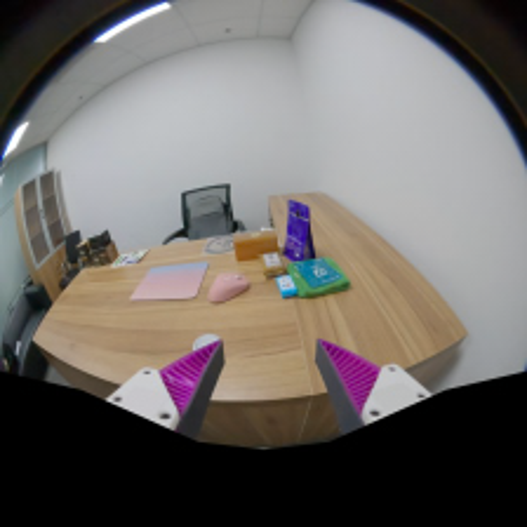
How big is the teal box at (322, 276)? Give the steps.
Real size ≈ 14.9 cm
Endpoints: (293, 280), (345, 273)
Size in the image = √((345 - 293)² + (280 - 273)²) = 52 px
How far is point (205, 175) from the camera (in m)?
1.861
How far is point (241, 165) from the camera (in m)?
1.831
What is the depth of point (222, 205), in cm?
149.6
